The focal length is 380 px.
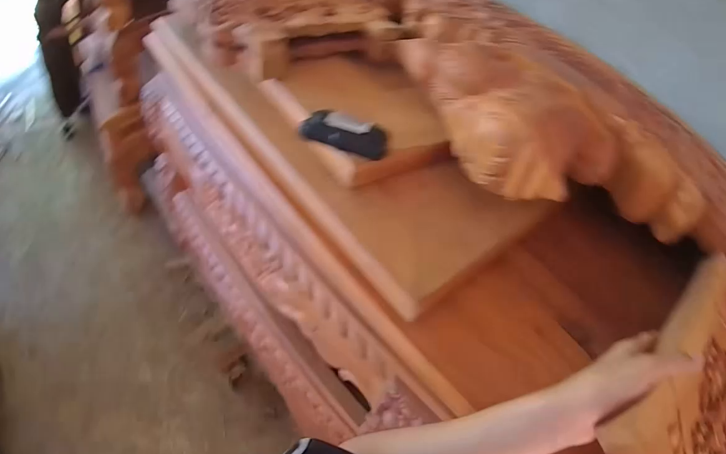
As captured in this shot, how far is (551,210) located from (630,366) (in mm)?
333

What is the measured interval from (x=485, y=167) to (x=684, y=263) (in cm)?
45.2

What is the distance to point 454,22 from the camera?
58.7 centimetres

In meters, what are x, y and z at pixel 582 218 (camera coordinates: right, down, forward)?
(0.337, -0.022, 0.524)

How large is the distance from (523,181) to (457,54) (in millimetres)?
217

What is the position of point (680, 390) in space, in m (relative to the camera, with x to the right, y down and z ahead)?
(0.280, 0.137, 0.229)

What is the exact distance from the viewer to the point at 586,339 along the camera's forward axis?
0.41 metres

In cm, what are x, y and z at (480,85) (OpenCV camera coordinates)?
(14.5, -19.0, 46.1)

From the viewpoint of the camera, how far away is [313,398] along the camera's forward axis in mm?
813

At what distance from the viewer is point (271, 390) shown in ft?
5.12

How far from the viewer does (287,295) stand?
582mm

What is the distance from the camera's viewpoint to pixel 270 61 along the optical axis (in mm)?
523

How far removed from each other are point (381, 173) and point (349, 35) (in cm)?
33.0

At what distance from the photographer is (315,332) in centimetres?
55.1

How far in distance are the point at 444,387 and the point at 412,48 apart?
1.502ft

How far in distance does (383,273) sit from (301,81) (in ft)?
1.24

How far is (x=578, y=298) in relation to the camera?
17.33 inches

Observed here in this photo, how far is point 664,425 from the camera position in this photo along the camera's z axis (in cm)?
20.9
